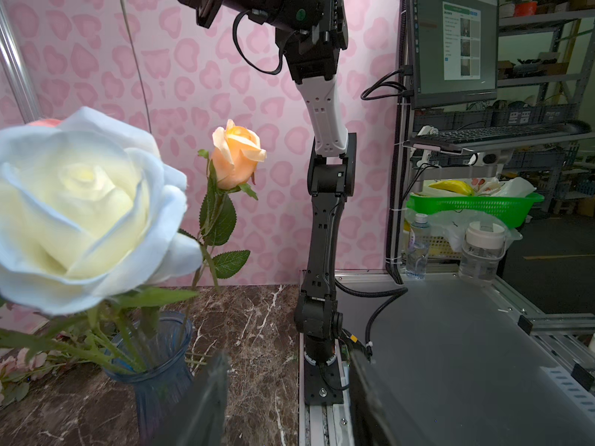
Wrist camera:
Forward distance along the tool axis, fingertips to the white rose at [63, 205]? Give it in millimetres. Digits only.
21
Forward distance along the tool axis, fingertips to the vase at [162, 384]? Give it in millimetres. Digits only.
125
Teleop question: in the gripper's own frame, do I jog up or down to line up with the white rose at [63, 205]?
up
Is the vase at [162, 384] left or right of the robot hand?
left
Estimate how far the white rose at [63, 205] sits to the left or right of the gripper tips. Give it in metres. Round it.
0.08 left
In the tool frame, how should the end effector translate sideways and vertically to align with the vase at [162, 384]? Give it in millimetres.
151 left / 214 down
